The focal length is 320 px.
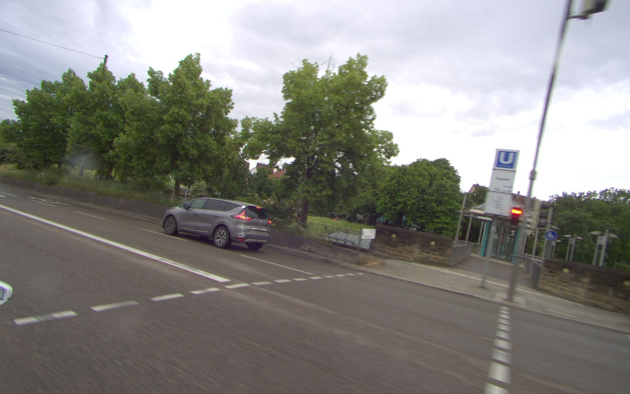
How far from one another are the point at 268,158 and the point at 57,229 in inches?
319

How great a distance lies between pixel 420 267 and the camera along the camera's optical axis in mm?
14328

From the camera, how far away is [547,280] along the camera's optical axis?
13725 mm

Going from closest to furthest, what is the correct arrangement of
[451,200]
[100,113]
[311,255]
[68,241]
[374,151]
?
[68,241]
[311,255]
[374,151]
[100,113]
[451,200]

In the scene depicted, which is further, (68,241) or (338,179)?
(338,179)

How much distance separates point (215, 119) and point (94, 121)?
10.3 meters

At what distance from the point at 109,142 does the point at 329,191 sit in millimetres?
19031

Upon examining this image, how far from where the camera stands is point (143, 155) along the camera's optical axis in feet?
66.4

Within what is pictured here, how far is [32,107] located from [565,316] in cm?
3817

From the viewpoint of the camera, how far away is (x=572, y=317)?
28.0ft

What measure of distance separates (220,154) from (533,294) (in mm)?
17685

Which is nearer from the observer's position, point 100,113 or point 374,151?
point 374,151

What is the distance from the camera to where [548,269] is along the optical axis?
1374 centimetres

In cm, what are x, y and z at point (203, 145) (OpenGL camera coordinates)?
(-661, 335, -1890)

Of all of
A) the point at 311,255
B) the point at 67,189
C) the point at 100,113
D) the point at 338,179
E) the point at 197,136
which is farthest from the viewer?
the point at 67,189

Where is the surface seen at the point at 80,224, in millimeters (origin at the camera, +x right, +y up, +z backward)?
(-8441, -632, -11602)

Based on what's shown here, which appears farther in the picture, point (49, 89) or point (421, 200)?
point (421, 200)

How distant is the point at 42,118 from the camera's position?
94.6 ft

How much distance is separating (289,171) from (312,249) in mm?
3688

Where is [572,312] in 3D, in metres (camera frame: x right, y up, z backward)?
(7.66, -3.06, -9.68)

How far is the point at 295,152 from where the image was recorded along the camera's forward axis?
13477 mm

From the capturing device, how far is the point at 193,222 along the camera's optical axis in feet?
39.1

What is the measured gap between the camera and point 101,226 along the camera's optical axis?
469 inches
